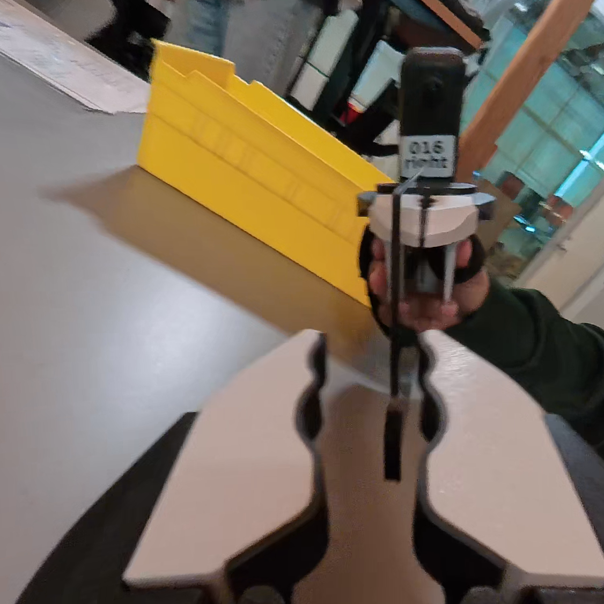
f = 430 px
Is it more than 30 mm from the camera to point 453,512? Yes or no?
yes
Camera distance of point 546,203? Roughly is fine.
467 cm
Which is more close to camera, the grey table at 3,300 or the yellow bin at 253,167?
the grey table
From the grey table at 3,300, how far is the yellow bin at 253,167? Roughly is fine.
25 cm
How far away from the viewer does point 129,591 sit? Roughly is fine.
6 cm
